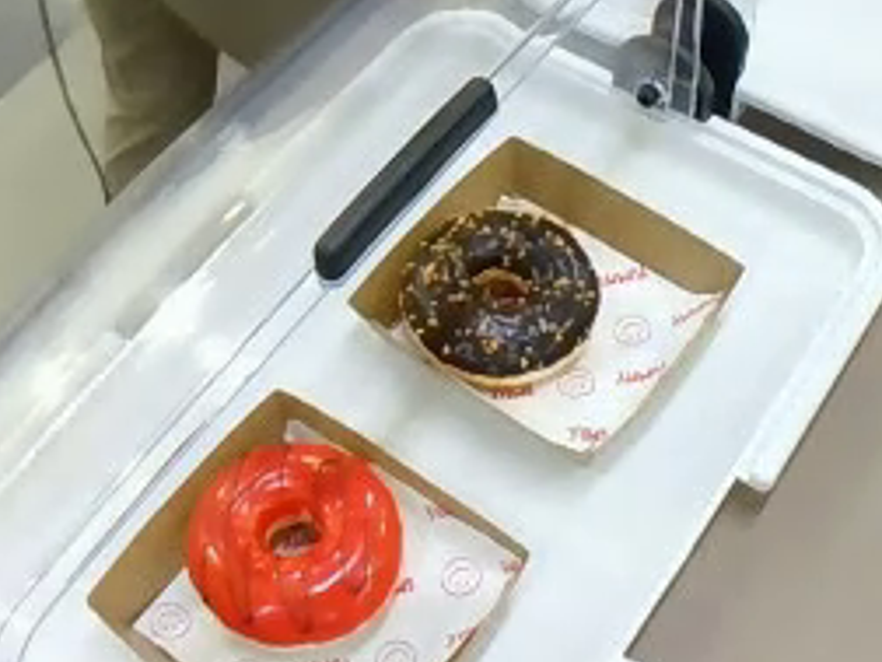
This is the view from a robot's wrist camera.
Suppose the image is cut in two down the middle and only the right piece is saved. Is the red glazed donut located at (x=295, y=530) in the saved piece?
no
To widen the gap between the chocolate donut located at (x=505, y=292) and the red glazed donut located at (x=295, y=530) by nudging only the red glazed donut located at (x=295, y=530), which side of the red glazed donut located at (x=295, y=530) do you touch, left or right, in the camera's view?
right
